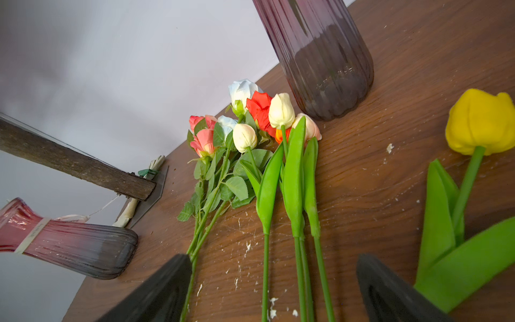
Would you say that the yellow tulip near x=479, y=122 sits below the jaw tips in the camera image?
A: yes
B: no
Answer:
B: no
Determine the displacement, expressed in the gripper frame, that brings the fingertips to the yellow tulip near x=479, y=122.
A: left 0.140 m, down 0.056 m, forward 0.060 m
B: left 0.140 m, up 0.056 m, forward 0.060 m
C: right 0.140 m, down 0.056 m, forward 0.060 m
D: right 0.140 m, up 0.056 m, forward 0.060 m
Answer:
D: right 0.140 m, up 0.056 m, forward 0.060 m
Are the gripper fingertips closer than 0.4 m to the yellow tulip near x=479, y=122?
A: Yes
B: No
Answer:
A: Yes
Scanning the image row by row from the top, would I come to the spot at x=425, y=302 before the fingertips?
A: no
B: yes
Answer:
A: no
